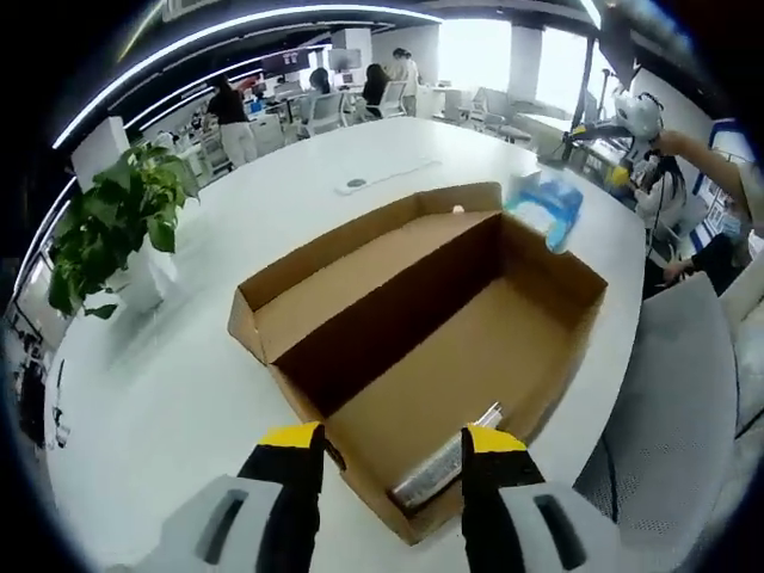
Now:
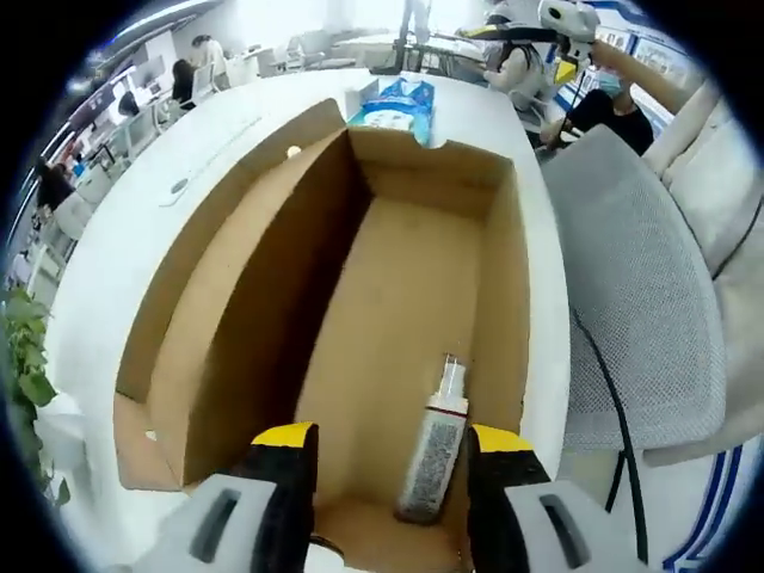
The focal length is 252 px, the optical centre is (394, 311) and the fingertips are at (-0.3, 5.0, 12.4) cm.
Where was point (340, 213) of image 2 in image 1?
[465, 278]
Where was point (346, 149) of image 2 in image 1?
[493, 230]
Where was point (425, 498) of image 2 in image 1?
[417, 488]
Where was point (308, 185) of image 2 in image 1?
[452, 249]
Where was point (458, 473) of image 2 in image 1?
[457, 480]
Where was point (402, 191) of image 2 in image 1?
[521, 279]
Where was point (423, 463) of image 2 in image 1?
[433, 463]
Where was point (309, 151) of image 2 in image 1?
[468, 217]
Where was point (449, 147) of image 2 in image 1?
[566, 257]
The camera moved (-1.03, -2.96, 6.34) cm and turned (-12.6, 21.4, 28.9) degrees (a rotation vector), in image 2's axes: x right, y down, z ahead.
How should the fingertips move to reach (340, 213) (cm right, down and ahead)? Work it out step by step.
Match in image 1: (465, 278)
Lens distortion: small
With the camera's turn undone = (465, 278) rotated by (12.6, -21.4, -28.9) degrees = (334, 214)
Disparity in x = 334 - 340 = -6 px, too small to triangulate
Depth ~ 22.0 cm
Right of the camera ~ -5.0 cm
Down from the camera ~ -9.2 cm
Offset = (right, down, depth) - fingertips = (-5.0, -9.2, 22.0) - (-0.3, 5.0, 12.4) = (-4.7, -14.2, 9.6) cm
Is that point where the fingertips would close? no
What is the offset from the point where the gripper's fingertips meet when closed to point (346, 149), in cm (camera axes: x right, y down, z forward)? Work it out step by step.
Match in image 1: (493, 230)
Lens distortion: too large to triangulate
Depth ~ 19.3 cm
Right of the camera ~ -4.3 cm
Down from the camera ~ -14.8 cm
Offset = (right, down, depth) - fingertips = (-4.3, -14.8, 19.3) - (-0.3, 5.0, 12.4) = (-4.0, -19.8, 6.9) cm
Is that point where the fingertips would close? no
